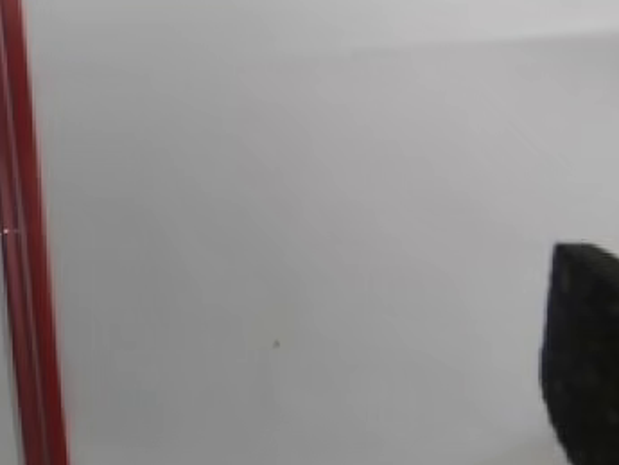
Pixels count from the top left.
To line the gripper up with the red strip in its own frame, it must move 6.8 cm down.
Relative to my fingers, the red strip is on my left.
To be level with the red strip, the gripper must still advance 7.6 cm.
